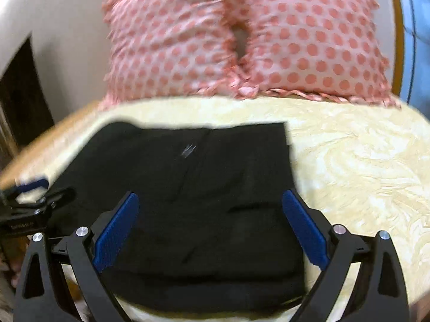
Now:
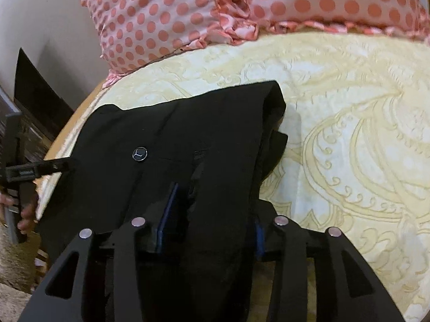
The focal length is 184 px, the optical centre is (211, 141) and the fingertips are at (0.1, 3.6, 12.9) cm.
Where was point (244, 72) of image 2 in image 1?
[251, 119]
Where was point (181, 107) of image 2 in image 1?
[213, 133]
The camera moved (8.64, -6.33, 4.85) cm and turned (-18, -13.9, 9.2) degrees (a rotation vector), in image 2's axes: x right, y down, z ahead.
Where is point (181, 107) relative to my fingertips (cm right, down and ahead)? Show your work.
In image 1: (213, 133)
Lens distortion: small
With the camera's turn undone = (213, 133) rotated by (18, 13.9, -9.2) degrees = (254, 67)
Parallax in x = 254 - 181 = 73 px
Pixels from centre = 254 - 211 = 43 px
Depth = (focal length * move right - pixels from centre * move ahead) / parallax = (184 * 8.64 - 43 * 4.85) / 73 = (1589.76 - 208.55) / 73 = 1381.21 / 73 = 18.9 cm
Right of the camera = (x - centre x) * depth / focal length = (181 - 211) * 18.9 / 184 = -3.1 cm
Down from the camera = (y - centre y) * depth / focal length = (107 - 141) * 18.9 / 184 = -3.5 cm
Offset = (right, down, depth) - fingertips = (-3.1, -3.5, 18.9) - (0.1, 3.6, 12.9) = (-3.2, -7.1, 6.0) cm
Would closing now pinch that exact spot? no
